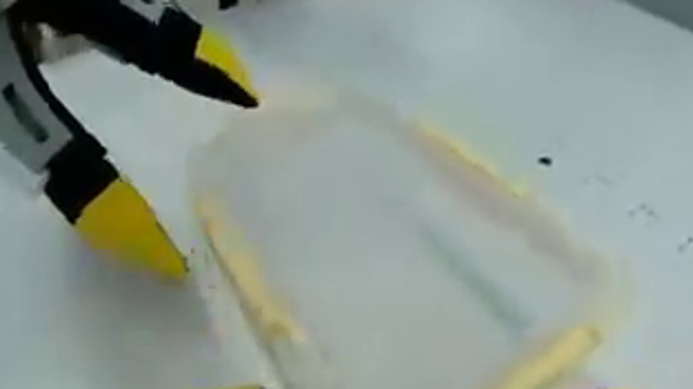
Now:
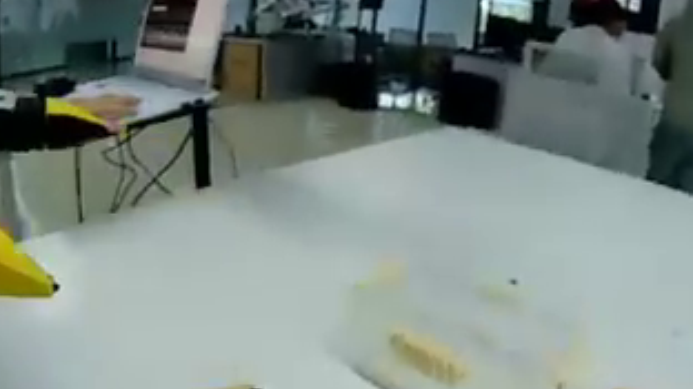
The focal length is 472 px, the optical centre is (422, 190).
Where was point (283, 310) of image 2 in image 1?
[187, 160]
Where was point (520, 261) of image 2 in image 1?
[572, 131]
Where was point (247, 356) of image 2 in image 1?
hidden
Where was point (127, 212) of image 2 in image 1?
hidden
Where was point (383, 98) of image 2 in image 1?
out of view
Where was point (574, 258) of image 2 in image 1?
[654, 143]
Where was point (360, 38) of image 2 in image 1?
out of view
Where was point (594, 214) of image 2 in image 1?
out of view
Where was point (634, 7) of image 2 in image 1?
out of view
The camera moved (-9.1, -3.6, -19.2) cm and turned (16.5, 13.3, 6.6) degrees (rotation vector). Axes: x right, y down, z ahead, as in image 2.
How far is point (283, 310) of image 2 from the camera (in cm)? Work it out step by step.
In image 1: (187, 160)
Lens distortion: too large to triangulate
Estimated depth ≈ 44.2 cm
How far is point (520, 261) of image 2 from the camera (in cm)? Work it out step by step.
In image 1: (572, 131)
Lens distortion: small
With the camera's turn undone = (572, 131) rotated by (-16.5, -13.3, -6.6) degrees = (458, 258)
Parallax in x = 458 − 520 = -62 px
Pixels from centre = 458 − 422 = 36 px
Depth = (focal length × move right − pixels from centre × move ahead) ÷ parallax = (472 × (-9.1) − 36 × (-19.2)) ÷ (-62) = (-4295.2 − (-691.2)) ÷ (-62) = -3604 ÷ (-62) = 58.1 cm
